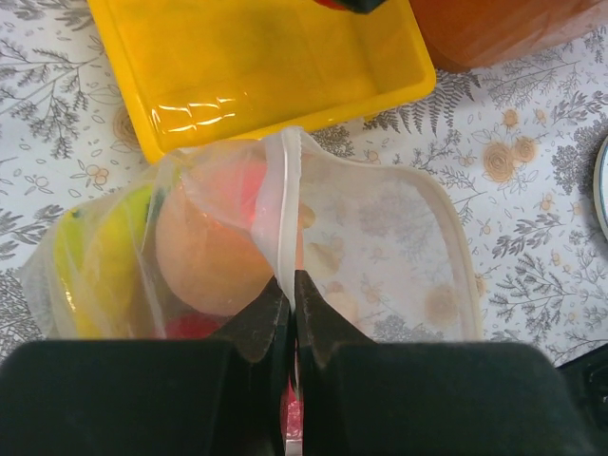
Distance of the spot at (x=366, y=47) from the lens? Use cm. Digits only.
36.4
How much farther than the spot at (x=236, y=334) is the spot at (x=551, y=112) from the camera? Use cm. Digits only.
35.3
Is it the spot at (x=476, y=40) or the spot at (x=61, y=170) that's closer to the camera?
spot at (x=61, y=170)
Please tell me the depth of the spot at (x=414, y=78) as seen from the camera. Use cm. Digits only.
32.5
What's the z-distance of the spot at (x=41, y=61) from the camera? Use cm. Digits only.
29.0
Length of the straight line joining the spot at (x=41, y=61) and the spot at (x=476, y=40)? Use cm. Digits only.
36.8
